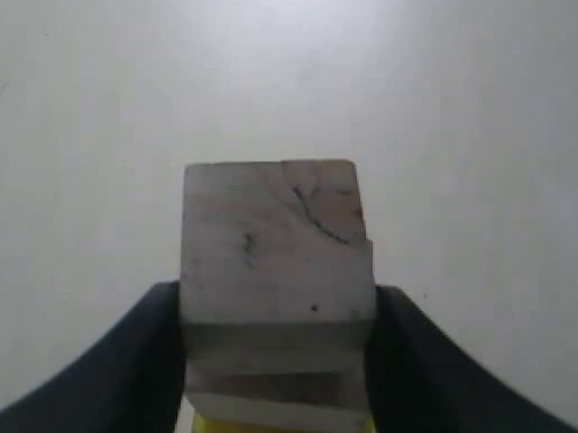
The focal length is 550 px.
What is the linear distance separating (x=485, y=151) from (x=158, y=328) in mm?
363

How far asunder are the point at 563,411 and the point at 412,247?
0.124 m

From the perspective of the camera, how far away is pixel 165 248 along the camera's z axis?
1.235ft

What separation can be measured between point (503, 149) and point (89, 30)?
36.2cm

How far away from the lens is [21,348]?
1.125 feet

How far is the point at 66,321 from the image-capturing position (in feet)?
1.153

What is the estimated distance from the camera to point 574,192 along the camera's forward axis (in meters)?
0.397

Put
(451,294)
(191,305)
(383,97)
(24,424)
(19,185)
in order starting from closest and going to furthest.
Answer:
1. (24,424)
2. (191,305)
3. (451,294)
4. (19,185)
5. (383,97)

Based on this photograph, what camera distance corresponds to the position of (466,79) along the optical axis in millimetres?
449

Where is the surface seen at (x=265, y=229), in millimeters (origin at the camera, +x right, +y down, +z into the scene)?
(-5, 3, 114)

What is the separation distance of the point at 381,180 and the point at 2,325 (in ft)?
0.880

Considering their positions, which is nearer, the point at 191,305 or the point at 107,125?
the point at 191,305

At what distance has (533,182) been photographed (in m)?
0.401

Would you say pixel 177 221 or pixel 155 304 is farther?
pixel 177 221

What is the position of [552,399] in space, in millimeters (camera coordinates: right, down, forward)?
(150, 104, 330)

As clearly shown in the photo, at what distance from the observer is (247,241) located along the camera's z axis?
113mm

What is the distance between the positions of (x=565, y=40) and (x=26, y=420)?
0.510 m

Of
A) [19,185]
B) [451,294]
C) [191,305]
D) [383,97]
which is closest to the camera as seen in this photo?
[191,305]

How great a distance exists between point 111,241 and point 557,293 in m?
0.293

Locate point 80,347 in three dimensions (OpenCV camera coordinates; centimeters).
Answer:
(-12.8, 7.9, 34.4)

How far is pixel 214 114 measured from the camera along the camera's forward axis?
0.433 meters

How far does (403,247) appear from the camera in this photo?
0.376m

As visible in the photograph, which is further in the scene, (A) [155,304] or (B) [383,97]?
(B) [383,97]
